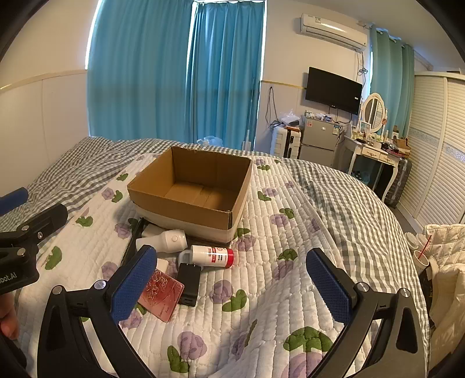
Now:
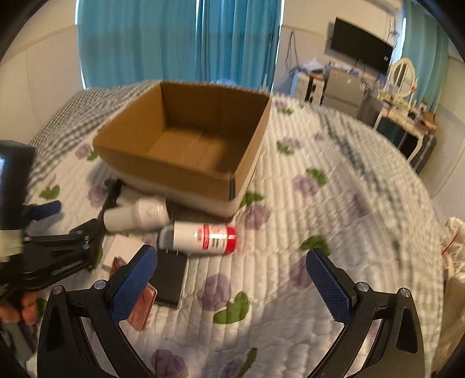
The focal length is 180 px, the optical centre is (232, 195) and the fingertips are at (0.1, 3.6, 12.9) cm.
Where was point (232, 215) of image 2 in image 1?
[229, 241]
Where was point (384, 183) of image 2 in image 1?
[339, 209]
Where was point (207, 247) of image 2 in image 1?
[215, 260]
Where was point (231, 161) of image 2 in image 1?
[226, 205]
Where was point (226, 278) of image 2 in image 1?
[228, 282]
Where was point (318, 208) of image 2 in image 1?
[288, 232]
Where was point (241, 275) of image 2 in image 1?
[239, 279]
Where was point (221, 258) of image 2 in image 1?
[223, 270]
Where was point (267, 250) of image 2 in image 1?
[255, 263]
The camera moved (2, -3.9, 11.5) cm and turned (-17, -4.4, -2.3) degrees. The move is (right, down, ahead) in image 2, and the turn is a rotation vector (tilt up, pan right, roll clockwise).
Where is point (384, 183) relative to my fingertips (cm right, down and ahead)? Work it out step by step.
Match in image 1: (339, 209)
Lens distortion: too large to triangulate
Depth by eye ≈ 21.0 cm
Right of the camera ≈ 24.5 cm
Down from the camera ≈ -1.8 cm
Offset = (right, down, depth) - fingertips = (24.5, -1.8, 21.0) - (0.1, 3.6, 12.9) = (24.4, -5.4, 8.1) cm
Would closing now pinch that exact spot? no
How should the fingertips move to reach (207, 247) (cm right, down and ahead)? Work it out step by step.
Match in image 1: (215, 260)
Lens distortion: too large to triangulate
Depth by eye ≈ 19.9 cm
Right of the camera ≈ -2.9 cm
Down from the camera ≈ 6.0 cm
Offset = (right, down, depth) - fingertips = (-2.9, 6.0, 19.9) - (0.1, 3.6, 12.9) = (-3.0, 2.4, 7.0) cm
Would closing now pinch that exact spot? no
